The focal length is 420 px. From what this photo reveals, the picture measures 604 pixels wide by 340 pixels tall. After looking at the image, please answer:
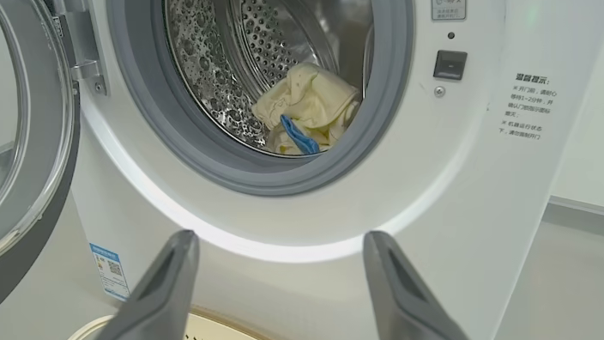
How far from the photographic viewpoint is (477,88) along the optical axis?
341 mm

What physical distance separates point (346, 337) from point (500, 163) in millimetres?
265

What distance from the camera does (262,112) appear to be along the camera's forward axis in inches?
24.79

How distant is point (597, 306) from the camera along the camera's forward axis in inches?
28.92

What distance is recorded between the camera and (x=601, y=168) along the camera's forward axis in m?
0.86

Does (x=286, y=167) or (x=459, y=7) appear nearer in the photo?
(x=459, y=7)

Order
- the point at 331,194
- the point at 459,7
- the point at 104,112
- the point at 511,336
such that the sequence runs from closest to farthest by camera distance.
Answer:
the point at 459,7 → the point at 331,194 → the point at 104,112 → the point at 511,336

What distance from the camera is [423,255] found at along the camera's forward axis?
39.5 cm

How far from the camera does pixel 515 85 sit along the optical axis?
320 mm

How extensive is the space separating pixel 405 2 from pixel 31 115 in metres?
0.37

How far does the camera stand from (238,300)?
525 millimetres

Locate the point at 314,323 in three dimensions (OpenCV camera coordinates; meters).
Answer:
(0.016, 0.187, 0.487)

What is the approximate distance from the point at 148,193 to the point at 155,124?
9.1 centimetres

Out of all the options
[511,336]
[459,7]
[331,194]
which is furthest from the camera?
[511,336]

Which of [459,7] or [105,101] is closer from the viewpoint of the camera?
[459,7]

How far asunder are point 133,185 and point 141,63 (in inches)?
5.86

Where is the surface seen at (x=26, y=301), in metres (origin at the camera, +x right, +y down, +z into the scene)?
(-0.500, 0.234, 0.680)

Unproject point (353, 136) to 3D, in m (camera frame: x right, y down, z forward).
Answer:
(0.046, -0.029, 0.397)

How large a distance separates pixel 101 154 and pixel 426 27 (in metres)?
0.40

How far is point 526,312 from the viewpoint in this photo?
718 millimetres

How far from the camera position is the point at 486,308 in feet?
1.28

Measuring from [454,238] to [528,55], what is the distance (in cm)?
15.5

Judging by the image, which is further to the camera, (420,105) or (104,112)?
(104,112)
